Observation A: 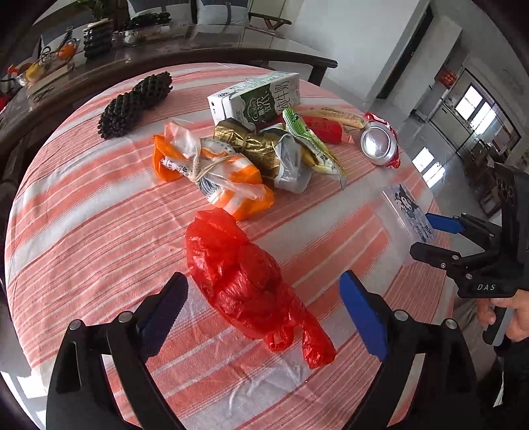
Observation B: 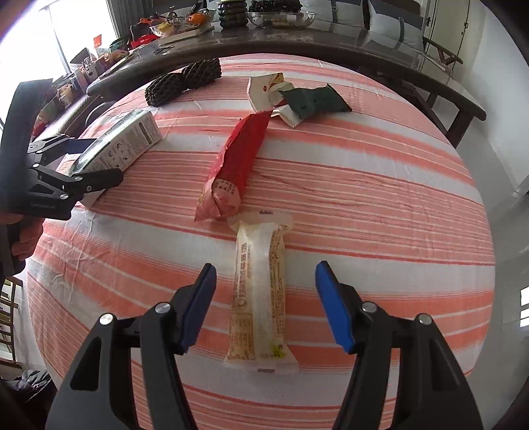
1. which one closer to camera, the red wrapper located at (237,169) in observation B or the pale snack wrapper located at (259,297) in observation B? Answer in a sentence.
Pretty sure it's the pale snack wrapper.
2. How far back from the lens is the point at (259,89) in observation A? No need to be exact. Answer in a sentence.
Its depth is about 18 cm.
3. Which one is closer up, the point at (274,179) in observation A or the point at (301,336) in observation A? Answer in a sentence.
That would be the point at (301,336) in observation A.
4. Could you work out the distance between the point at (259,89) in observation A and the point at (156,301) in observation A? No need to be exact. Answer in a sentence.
They're about 21 cm apart.
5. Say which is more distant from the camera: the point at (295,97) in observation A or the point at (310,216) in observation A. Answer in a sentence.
The point at (295,97) in observation A is more distant.
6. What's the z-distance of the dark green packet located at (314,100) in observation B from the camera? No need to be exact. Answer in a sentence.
It's about 20 cm away.
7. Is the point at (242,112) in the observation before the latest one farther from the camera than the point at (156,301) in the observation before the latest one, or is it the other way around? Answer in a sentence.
The point at (242,112) in the observation before the latest one is further.
